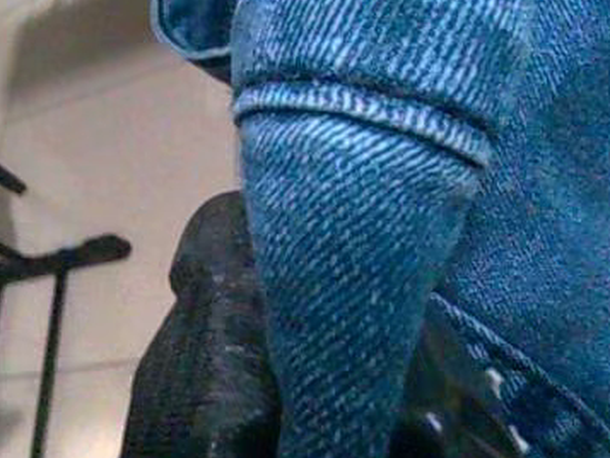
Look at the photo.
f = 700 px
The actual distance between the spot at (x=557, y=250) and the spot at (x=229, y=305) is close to 0.05m.
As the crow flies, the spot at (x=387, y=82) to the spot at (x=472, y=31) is 0.01m.
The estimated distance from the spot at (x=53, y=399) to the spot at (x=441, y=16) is 1.02m.
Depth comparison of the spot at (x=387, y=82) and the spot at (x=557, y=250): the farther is the spot at (x=557, y=250).
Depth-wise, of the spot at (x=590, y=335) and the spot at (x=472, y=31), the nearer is the spot at (x=472, y=31).
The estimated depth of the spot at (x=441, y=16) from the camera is 0.07m.
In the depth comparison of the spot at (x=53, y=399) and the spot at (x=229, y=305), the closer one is the spot at (x=229, y=305).
